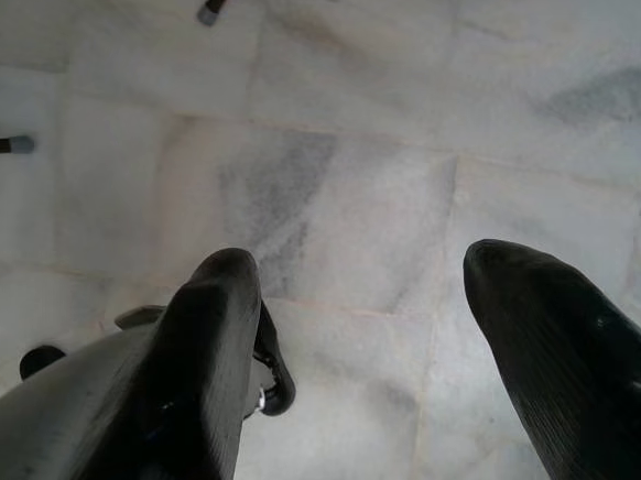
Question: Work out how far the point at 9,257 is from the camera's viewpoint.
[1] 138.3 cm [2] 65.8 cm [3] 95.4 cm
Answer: 2

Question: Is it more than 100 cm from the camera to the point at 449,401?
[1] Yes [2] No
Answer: 2

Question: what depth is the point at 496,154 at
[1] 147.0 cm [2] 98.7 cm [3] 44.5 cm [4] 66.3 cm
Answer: 4

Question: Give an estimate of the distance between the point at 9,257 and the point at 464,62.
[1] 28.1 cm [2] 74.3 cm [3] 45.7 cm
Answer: 2

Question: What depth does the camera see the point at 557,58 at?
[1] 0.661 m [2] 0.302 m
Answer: 1

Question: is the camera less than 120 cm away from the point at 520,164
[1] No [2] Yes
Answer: 2

